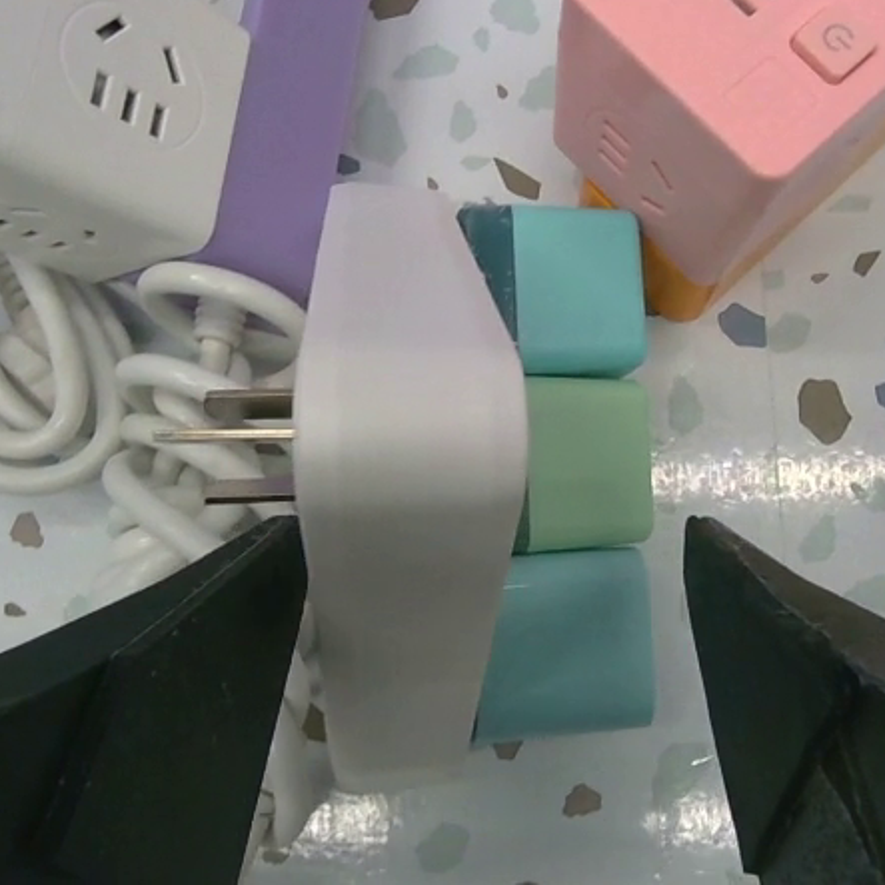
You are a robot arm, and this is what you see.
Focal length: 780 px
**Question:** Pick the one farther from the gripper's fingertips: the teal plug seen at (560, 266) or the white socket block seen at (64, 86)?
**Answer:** white socket block

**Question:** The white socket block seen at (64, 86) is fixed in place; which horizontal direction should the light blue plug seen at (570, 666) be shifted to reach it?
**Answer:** left

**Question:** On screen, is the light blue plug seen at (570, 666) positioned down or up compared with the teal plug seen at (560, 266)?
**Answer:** down

